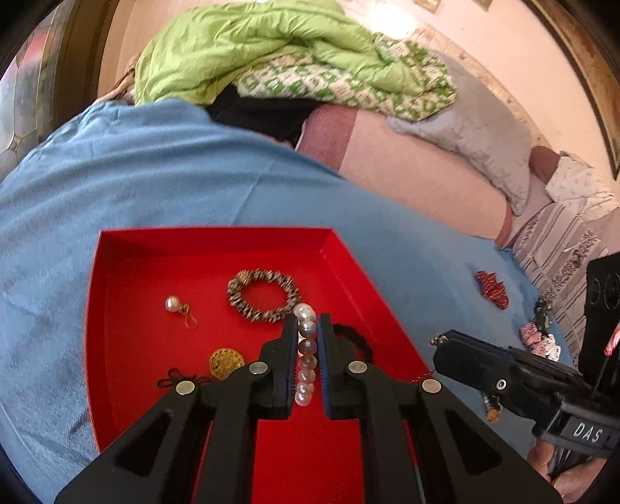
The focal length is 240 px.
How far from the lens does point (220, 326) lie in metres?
0.168

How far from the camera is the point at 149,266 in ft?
0.568

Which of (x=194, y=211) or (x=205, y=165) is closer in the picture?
(x=194, y=211)

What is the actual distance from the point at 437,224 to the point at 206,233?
1.856 ft

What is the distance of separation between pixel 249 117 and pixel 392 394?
1.916 ft

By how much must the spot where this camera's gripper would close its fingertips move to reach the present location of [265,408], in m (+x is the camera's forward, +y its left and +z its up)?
(-0.065, 0.014, -0.013)

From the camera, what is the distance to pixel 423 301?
0.296 metres

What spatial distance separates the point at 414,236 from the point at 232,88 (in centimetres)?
52.9

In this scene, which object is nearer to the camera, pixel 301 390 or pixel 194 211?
pixel 301 390

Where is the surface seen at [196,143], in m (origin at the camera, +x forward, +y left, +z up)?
(0.322, 0.181, 0.187)

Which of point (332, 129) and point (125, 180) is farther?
point (332, 129)

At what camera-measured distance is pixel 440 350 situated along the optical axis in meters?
0.098

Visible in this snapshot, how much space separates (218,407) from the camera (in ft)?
0.191

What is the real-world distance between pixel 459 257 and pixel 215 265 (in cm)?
49.7

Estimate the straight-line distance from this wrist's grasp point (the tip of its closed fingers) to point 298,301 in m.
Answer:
0.078

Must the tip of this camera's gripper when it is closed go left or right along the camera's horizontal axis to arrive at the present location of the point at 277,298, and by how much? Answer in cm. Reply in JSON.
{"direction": "left", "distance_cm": 2.7}

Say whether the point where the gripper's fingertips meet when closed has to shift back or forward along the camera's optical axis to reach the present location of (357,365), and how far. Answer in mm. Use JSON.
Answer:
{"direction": "back", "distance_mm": 51}

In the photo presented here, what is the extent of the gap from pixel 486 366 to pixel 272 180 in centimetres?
36.5

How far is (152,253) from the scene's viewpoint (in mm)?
177

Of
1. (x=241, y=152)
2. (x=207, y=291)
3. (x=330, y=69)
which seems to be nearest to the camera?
(x=207, y=291)

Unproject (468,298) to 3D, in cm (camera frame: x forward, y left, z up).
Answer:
(35.0, -28.4, -6.9)

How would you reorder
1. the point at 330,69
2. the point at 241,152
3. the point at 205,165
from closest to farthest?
the point at 205,165 < the point at 241,152 < the point at 330,69

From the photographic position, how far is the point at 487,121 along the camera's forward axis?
0.500m

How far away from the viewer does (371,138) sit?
500 mm

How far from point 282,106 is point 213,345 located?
528mm

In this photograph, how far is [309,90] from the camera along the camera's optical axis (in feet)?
1.431

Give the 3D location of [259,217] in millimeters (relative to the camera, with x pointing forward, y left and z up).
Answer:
(291, 62, 52)
